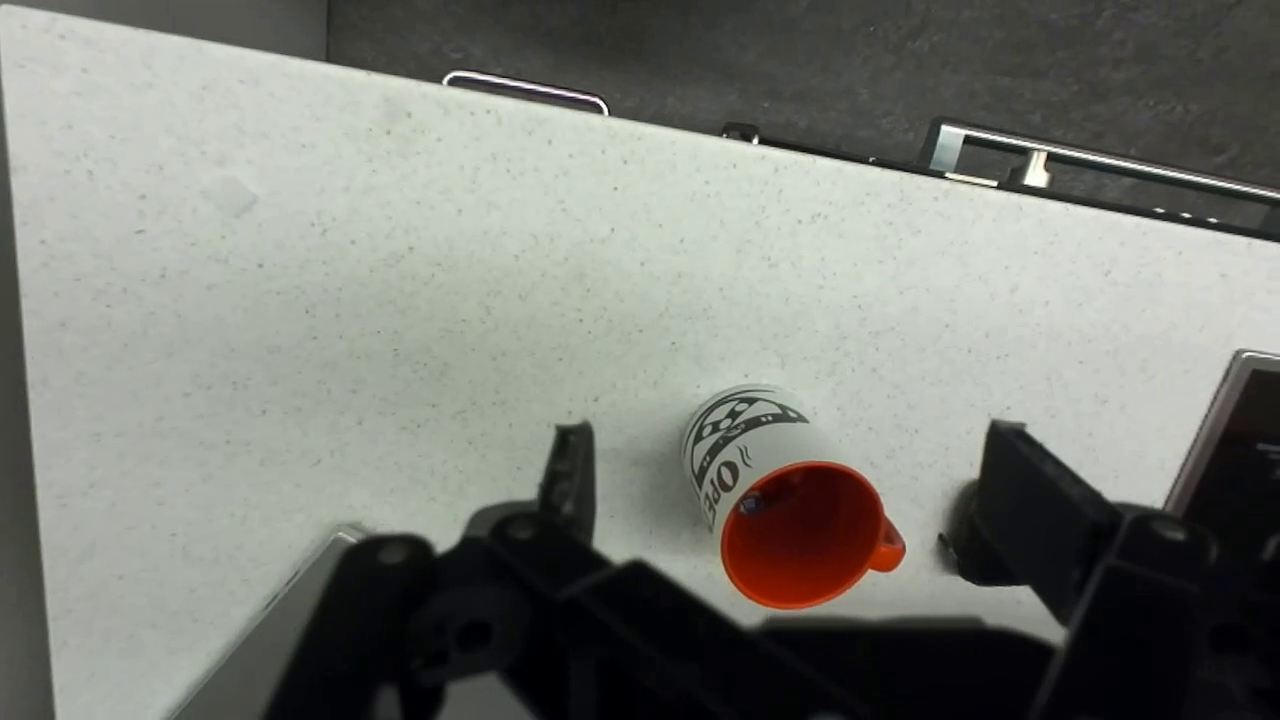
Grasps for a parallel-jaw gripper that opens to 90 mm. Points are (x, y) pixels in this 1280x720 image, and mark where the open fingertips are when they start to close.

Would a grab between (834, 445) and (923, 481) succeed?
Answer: No

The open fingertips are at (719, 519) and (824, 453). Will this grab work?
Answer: No

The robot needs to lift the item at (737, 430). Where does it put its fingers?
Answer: [[709, 553], [861, 461]]

